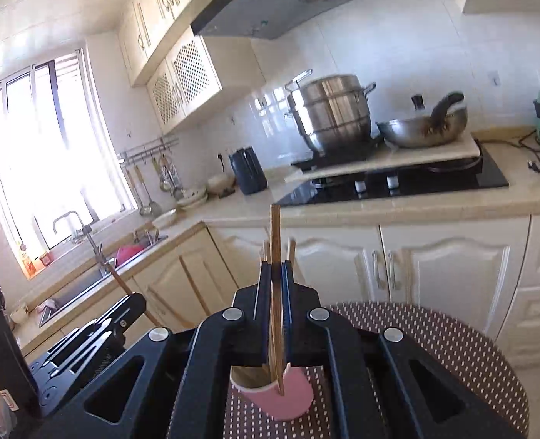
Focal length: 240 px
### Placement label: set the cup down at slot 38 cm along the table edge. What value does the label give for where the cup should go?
38 cm

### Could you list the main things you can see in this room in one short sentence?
I can see a stovetop with a steamer pot and a pan, a sink, hanging utensils, white cabinets, a window and a pink cup holding wooden sticks.

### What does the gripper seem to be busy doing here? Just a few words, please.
Handling sticks in a cup

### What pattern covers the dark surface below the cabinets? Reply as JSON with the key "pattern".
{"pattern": "light dots"}

### Say the depth of the dotted table seen at <428, 341>.
around 27 centimetres

